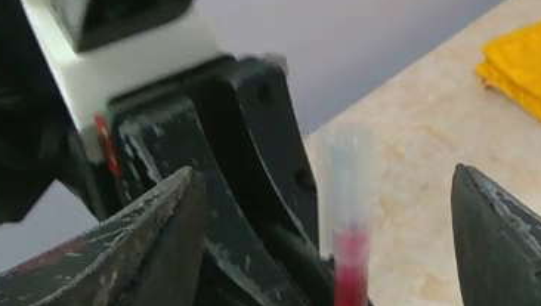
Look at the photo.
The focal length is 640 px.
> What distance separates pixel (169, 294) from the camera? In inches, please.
4.7
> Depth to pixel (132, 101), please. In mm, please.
210
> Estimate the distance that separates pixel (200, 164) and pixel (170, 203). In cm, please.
8.6
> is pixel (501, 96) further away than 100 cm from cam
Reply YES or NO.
NO.
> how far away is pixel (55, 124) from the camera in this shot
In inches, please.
11.3
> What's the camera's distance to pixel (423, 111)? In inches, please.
31.5
